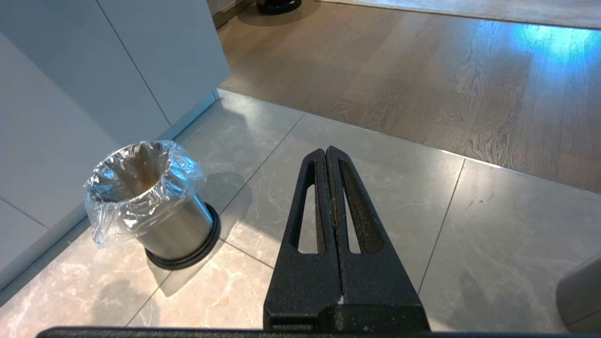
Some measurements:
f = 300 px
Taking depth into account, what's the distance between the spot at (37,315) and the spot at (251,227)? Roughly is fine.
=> 60 centimetres
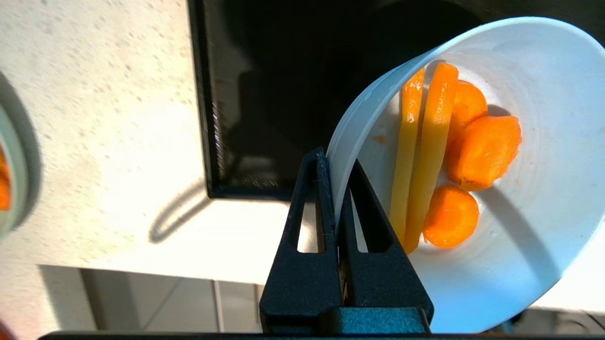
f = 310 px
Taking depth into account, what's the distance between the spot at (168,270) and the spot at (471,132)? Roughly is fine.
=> 27 centimetres
